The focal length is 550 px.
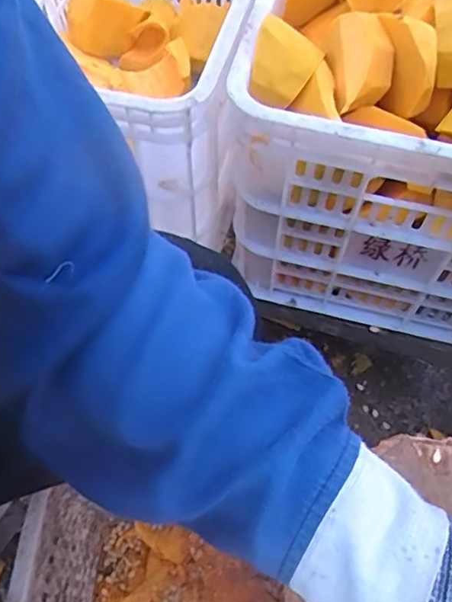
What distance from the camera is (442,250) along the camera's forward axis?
49.3 centimetres

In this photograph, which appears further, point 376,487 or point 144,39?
point 144,39

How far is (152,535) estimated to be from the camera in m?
0.66

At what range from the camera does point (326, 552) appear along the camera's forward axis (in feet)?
0.68

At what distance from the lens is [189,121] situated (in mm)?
435

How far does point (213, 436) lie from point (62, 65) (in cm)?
17.3

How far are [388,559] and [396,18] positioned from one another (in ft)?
1.28

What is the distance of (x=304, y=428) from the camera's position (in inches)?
8.74

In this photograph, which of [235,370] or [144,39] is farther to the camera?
[144,39]

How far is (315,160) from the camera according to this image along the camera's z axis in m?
0.44

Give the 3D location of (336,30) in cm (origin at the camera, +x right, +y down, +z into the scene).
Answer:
(9.1, -21.9, 45.5)

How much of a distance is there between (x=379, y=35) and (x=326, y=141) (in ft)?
0.35

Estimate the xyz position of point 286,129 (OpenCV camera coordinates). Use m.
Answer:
(0.046, -0.126, 0.413)

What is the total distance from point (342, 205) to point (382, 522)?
328 millimetres

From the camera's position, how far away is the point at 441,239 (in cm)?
48.4

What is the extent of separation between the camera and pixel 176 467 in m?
0.24

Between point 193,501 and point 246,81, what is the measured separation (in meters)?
0.32

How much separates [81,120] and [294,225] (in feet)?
1.02

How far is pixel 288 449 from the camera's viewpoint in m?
0.22

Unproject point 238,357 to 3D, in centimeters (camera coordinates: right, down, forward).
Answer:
(0.6, 2.5, 23.2)
